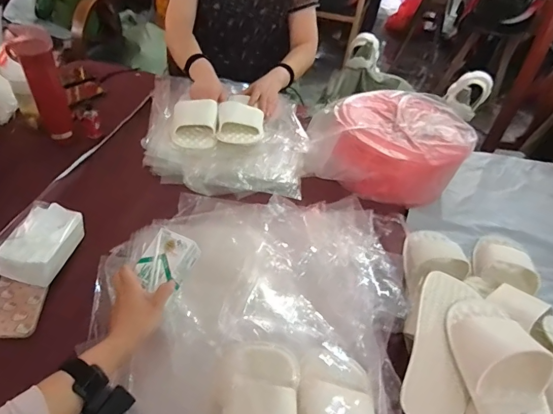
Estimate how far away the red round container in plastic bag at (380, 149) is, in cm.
87.1
